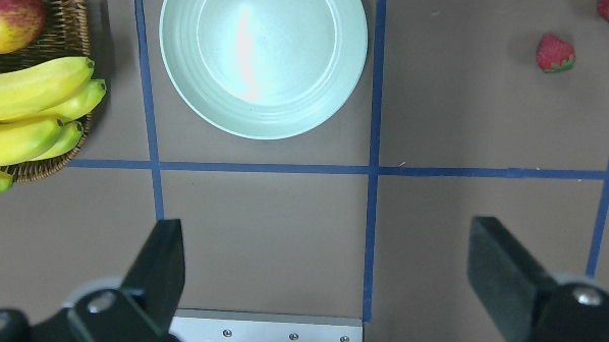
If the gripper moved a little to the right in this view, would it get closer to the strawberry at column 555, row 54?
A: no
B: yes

B

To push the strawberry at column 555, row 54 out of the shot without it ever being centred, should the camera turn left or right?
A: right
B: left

B

